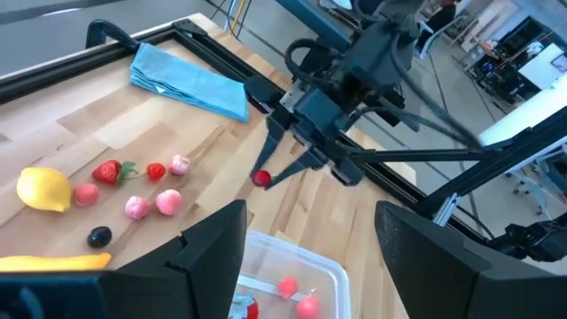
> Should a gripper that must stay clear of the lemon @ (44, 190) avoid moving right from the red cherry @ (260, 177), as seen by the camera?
no
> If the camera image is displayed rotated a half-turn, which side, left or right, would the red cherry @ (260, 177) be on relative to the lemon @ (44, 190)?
left
